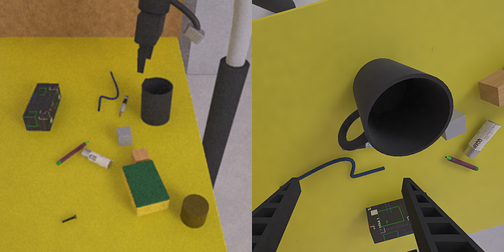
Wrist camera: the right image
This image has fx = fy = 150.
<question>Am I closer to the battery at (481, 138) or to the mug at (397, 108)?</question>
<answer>the mug</answer>
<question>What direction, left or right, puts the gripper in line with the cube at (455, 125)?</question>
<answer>right</answer>
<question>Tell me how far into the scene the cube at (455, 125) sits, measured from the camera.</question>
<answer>~22 centimetres</answer>
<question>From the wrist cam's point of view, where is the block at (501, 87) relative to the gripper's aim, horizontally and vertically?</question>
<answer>19 centimetres right; 6 centimetres up</answer>
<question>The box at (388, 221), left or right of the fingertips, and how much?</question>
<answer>6 centimetres right</answer>
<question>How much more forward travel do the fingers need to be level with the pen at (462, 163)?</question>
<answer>~14 centimetres</answer>
